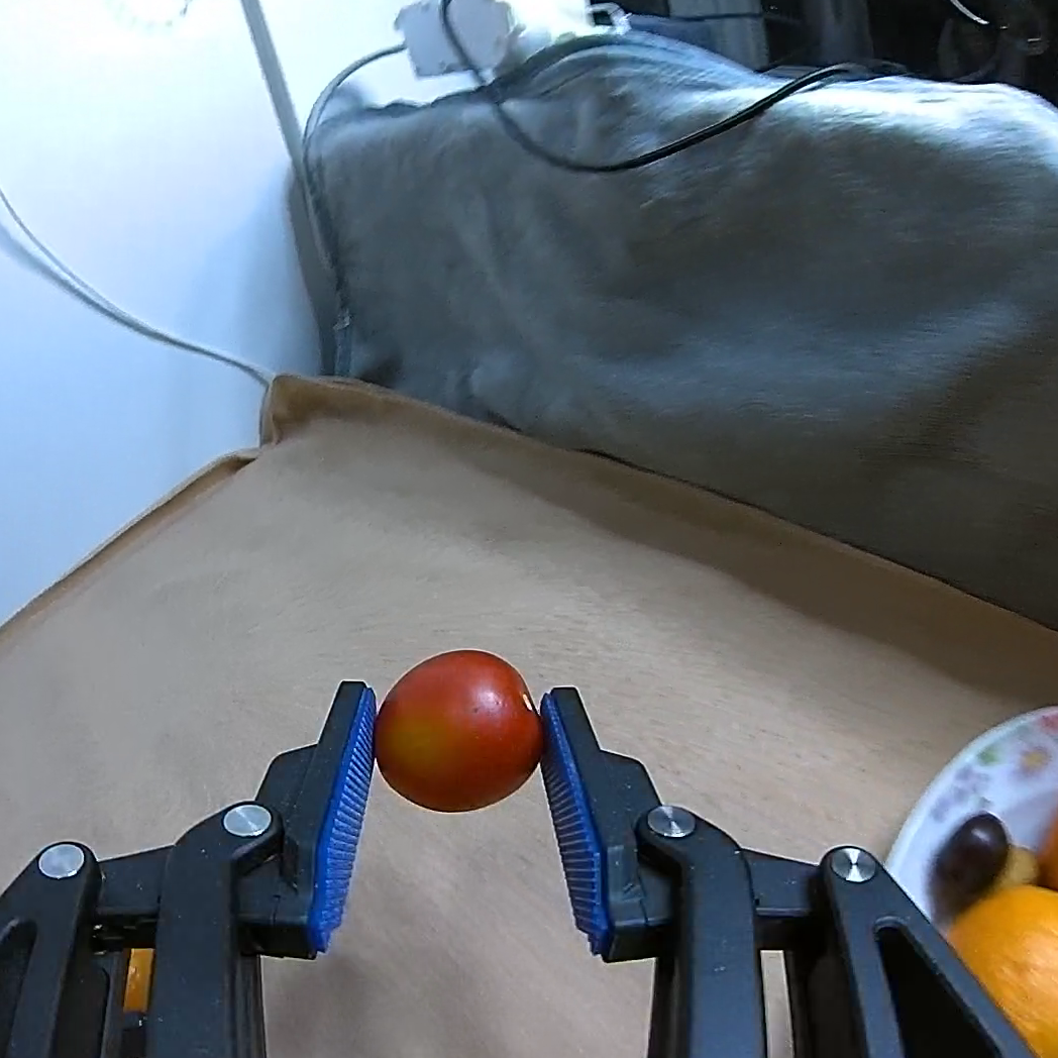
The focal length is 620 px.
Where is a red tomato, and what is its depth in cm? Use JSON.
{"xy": [459, 726], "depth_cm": 10.7}
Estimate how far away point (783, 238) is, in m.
0.175
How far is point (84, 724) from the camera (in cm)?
26.7
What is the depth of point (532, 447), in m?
0.328
